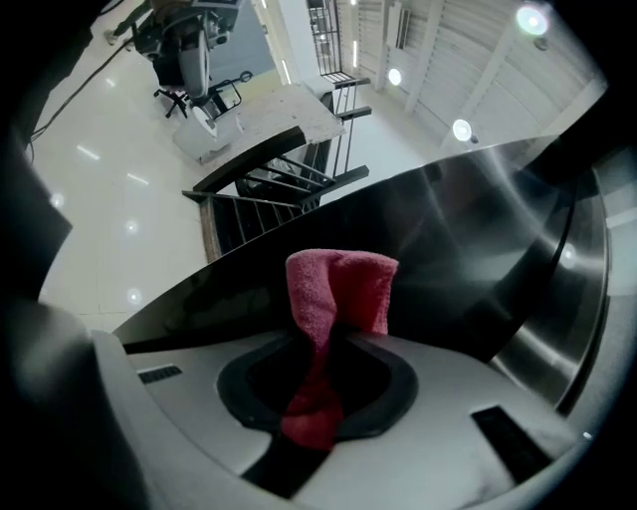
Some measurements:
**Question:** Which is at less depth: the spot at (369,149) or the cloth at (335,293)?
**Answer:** cloth at (335,293)

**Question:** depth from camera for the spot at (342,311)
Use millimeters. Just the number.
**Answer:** 100

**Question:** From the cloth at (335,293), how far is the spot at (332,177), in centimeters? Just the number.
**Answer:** 249.4

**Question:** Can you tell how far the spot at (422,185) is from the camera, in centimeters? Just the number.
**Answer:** 11.9

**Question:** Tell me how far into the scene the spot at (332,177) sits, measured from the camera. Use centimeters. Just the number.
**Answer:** 228.7

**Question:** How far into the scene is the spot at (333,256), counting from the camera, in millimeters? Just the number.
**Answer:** 105

